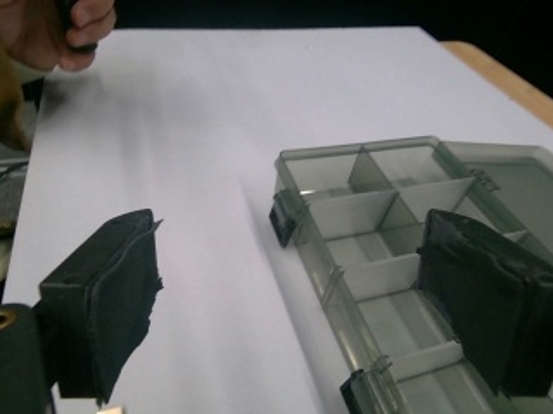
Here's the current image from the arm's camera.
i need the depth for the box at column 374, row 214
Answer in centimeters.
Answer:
25.5 cm.
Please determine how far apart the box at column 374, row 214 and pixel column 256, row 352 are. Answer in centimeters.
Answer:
11.9 cm.
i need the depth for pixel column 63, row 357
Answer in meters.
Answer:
0.064 m.
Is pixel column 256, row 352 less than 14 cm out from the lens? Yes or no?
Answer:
No.
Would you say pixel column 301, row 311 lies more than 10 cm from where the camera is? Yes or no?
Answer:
Yes.
